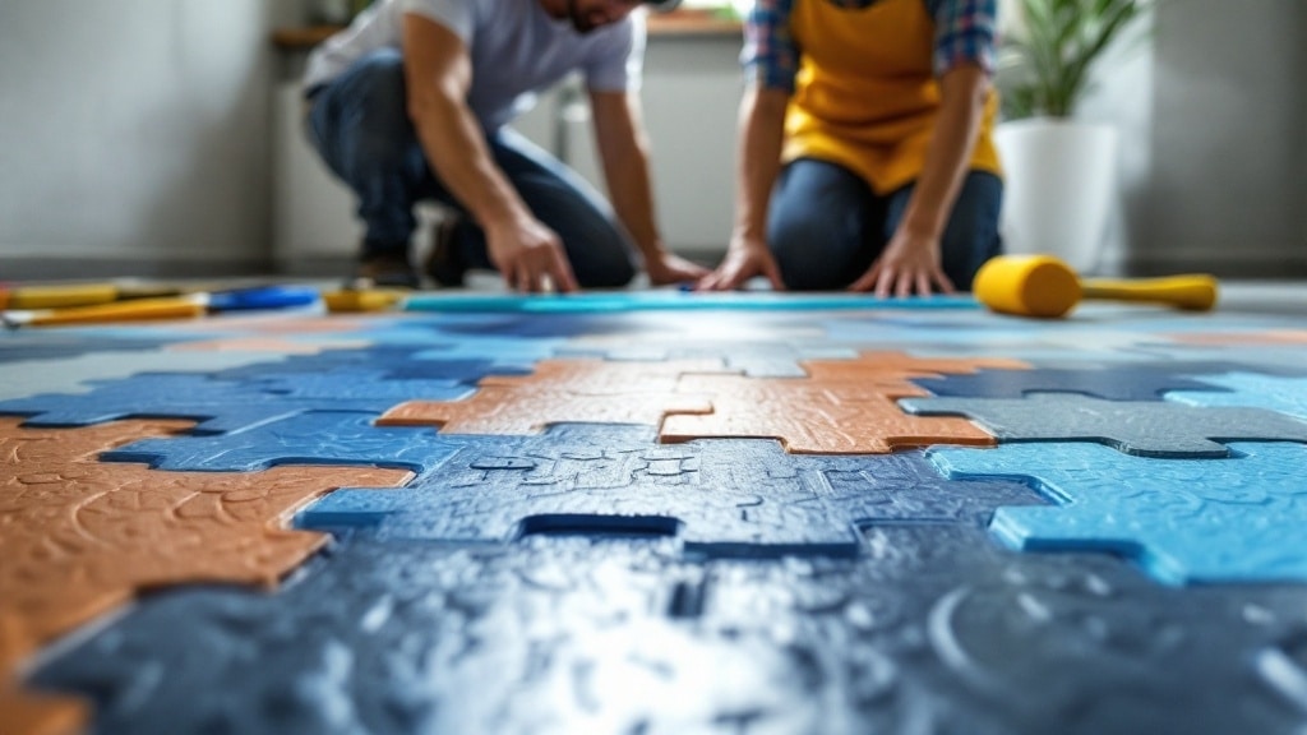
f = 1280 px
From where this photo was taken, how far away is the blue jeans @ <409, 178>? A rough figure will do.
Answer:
1.9 metres.
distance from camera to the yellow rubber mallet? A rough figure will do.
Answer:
1.4 metres.
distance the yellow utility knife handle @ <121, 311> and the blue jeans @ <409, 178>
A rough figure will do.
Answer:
0.6 metres.
